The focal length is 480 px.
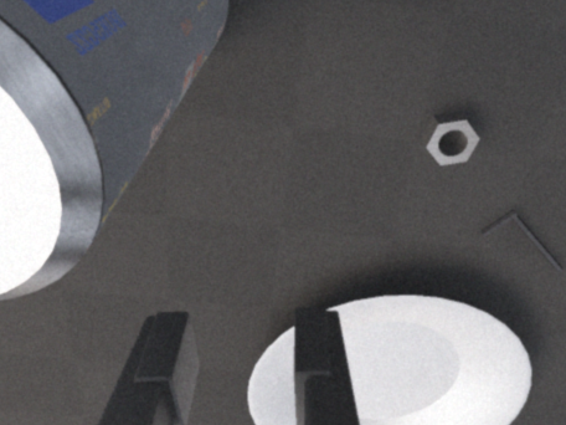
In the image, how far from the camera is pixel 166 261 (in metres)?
0.247

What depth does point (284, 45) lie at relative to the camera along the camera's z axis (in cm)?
18.3

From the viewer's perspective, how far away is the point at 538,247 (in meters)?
0.230

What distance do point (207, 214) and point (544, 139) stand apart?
0.157m

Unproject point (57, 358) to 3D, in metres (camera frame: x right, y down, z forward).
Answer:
(-0.129, 0.084, 0.291)

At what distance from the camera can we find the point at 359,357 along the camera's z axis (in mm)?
277

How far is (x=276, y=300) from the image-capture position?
0.852 ft

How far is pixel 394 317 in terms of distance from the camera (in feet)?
0.835

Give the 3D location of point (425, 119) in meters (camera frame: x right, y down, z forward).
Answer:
(0.061, -0.040, 0.198)

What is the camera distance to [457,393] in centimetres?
29.0

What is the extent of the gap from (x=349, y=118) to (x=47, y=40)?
150 mm

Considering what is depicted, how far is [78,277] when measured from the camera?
0.255 m
